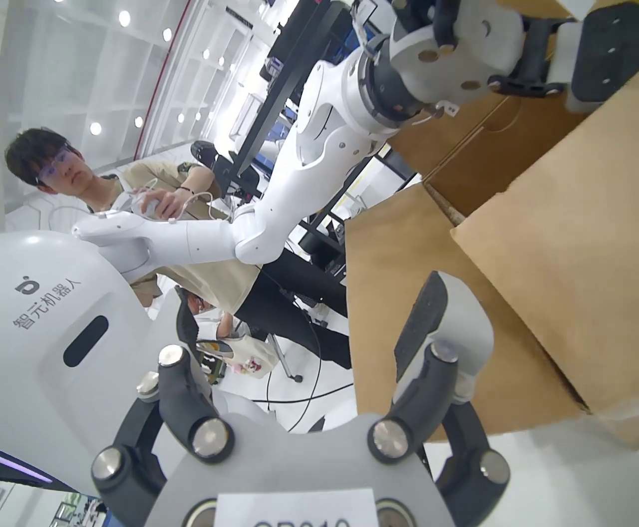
Point x=107, y=139 appears at a camera distance of 399.0 cm.
Point x=82, y=70 lies at roughly 296.5 cm from the camera.
Point x=280, y=95 appears at a camera distance of 69.8 cm.
